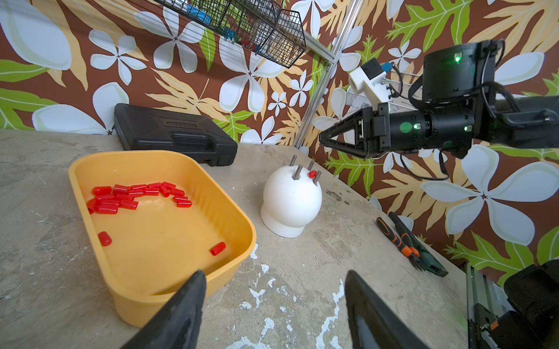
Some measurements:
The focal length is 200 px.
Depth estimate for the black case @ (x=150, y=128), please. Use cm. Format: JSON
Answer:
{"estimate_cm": 39.9}
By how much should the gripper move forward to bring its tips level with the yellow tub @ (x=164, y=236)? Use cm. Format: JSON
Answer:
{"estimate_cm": 14.9}
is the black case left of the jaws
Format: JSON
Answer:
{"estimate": true}
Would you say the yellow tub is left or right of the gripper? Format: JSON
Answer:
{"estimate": "left"}
